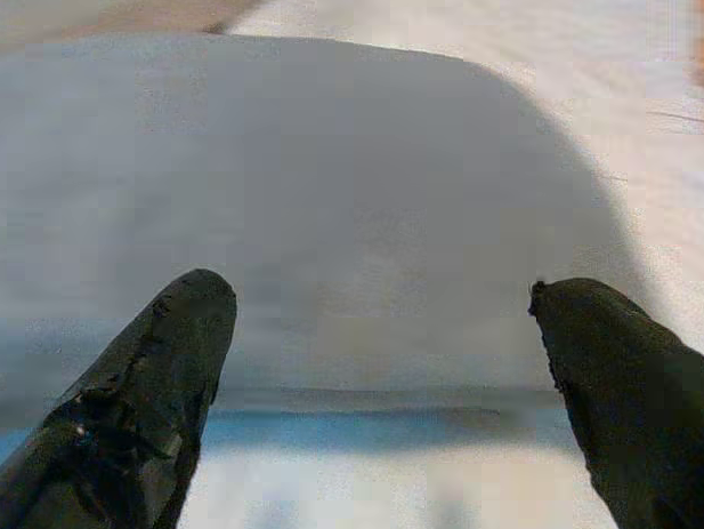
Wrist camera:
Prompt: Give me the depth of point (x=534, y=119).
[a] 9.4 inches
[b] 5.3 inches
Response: [a] 9.4 inches

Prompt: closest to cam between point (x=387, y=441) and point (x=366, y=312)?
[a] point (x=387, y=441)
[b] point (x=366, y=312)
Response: [b] point (x=366, y=312)

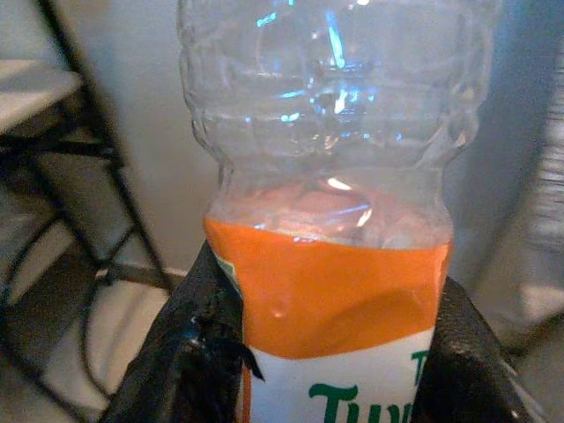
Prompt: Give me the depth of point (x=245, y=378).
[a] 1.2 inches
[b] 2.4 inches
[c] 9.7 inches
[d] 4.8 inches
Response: [b] 2.4 inches

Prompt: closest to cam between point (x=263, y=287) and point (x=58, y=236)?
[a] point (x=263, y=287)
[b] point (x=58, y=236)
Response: [a] point (x=263, y=287)

